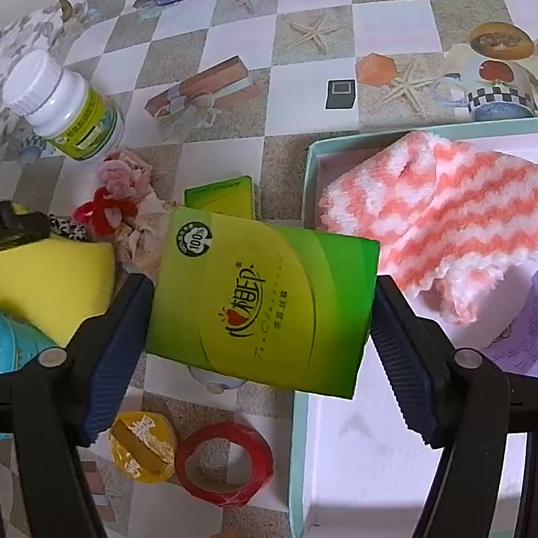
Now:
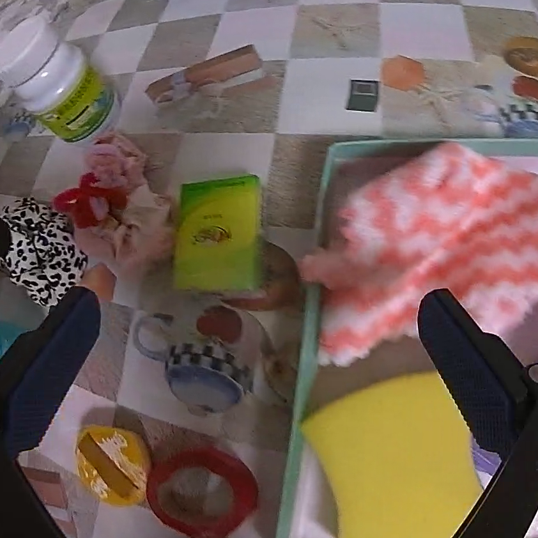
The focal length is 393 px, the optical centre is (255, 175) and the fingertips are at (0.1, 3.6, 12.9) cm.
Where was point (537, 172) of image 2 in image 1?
[502, 151]
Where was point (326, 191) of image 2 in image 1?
[309, 184]
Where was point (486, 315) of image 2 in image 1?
[458, 284]
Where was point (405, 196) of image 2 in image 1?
[373, 184]
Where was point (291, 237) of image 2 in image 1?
[283, 228]
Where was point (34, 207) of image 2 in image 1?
[54, 223]
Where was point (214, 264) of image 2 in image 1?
[217, 258]
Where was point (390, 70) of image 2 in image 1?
[364, 68]
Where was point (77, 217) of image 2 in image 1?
[95, 227]
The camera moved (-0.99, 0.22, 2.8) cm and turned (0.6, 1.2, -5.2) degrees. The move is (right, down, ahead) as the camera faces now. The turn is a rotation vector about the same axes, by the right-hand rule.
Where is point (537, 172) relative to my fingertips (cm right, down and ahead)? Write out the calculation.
In image 1: (502, 151)
Lens distortion: too large to triangulate
Estimated depth ≈ 18.0 cm
Right of the camera ≈ 15.8 cm
Down from the camera ≈ -0.2 cm
From the fingertips = (right, down, depth) - fingertips = (15.8, -0.2, 18.0) - (0.1, 3.6, 12.9) = (15.7, -3.8, 5.1) cm
Between the fingers? no
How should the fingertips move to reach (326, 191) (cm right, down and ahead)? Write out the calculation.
In image 1: (309, 184)
Lens distortion: small
Corrected for the turn = (309, 184) rotated by (-0.6, -1.2, 5.2) degrees = (299, 193)
Shift in x = 299 - 326 = -27 px
Pixels from centre = 299 - 255 = 44 px
Depth = (focal length × move right - pixels from centre × move ahead) / shift = (393 × (-0.99) - 44 × 2.8) / (-27) = (-389.07 - 123.2) / (-27) = -512.27 / (-27) = 19.0 cm
Right of the camera = (x - centre x) × depth / focal length = (326 - 255) × 19.0 / 393 = 3.4 cm
Down from the camera = (y - centre y) × depth / focal length = (191 - 175) × 19.0 / 393 = 0.8 cm
From the fingertips = (right, down, depth) - fingertips = (3.4, 0.8, 19.0) - (0.1, 3.6, 12.9) = (3.3, -2.8, 6.1) cm
Between the fingers? no
